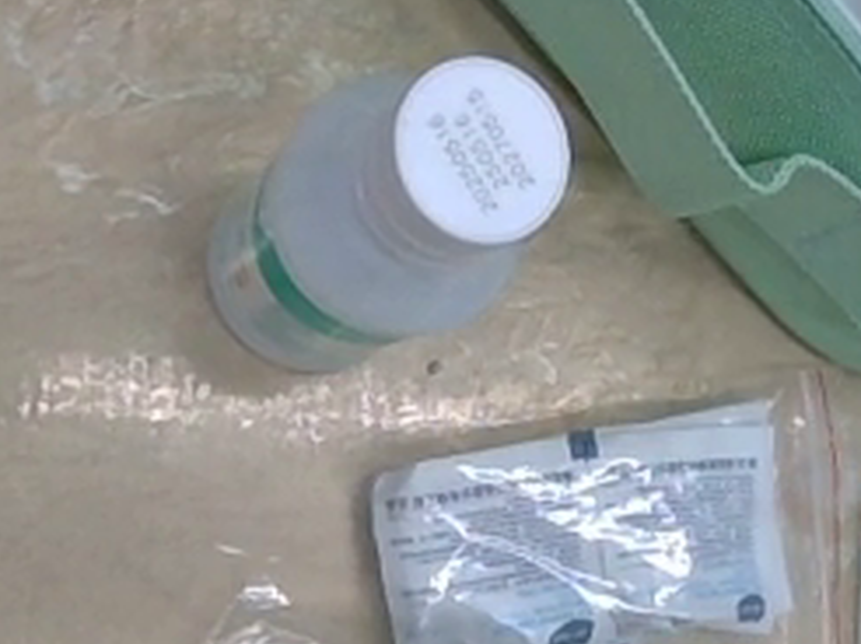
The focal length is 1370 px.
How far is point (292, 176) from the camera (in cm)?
22.5
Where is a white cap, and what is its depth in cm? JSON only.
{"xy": [484, 152], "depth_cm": 20.3}
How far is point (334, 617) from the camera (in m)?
0.293
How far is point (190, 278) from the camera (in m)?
0.287
